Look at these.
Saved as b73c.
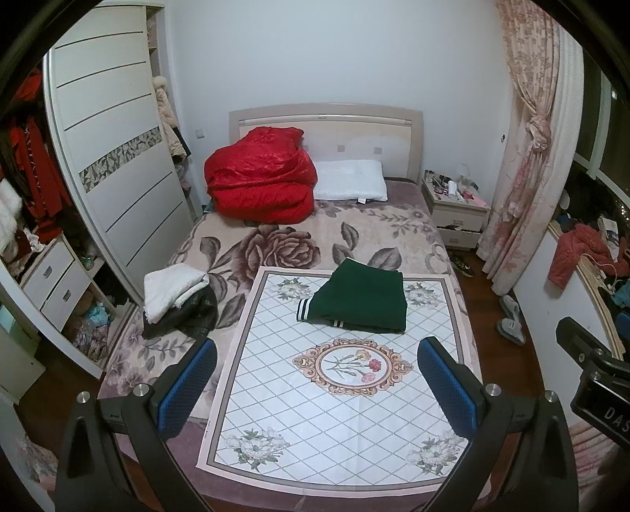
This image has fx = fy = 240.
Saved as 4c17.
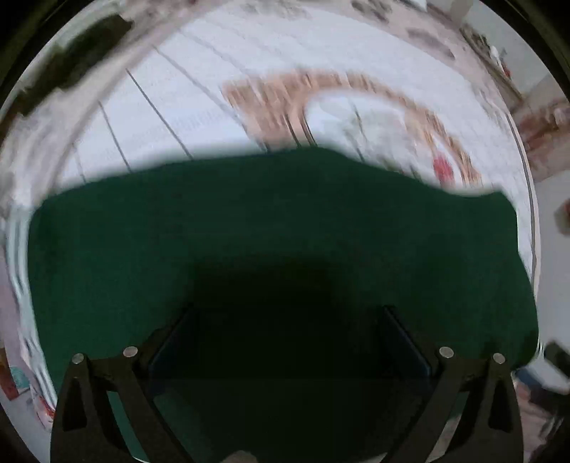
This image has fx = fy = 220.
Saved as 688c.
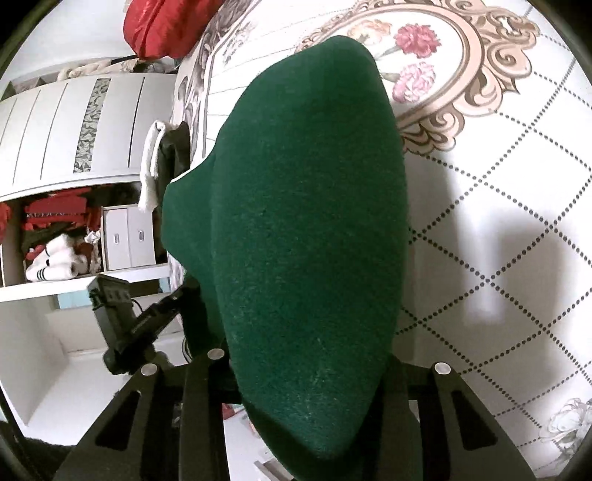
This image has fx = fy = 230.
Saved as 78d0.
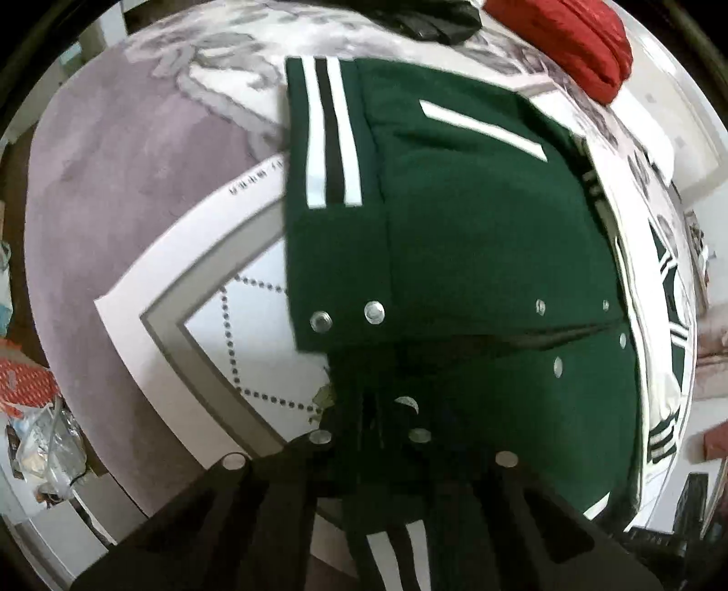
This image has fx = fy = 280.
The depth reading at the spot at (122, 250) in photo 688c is 138.2cm.
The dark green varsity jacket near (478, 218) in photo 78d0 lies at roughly 16.3cm from the camera.
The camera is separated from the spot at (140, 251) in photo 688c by 148.9cm.
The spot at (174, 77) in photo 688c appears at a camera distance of 139.1cm.
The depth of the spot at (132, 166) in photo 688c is 126.4cm.
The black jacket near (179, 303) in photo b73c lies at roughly 77.1cm from the camera.
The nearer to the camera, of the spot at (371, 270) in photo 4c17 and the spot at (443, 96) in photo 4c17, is the spot at (371, 270) in photo 4c17.
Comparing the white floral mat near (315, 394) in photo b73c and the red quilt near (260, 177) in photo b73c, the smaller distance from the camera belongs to the white floral mat.
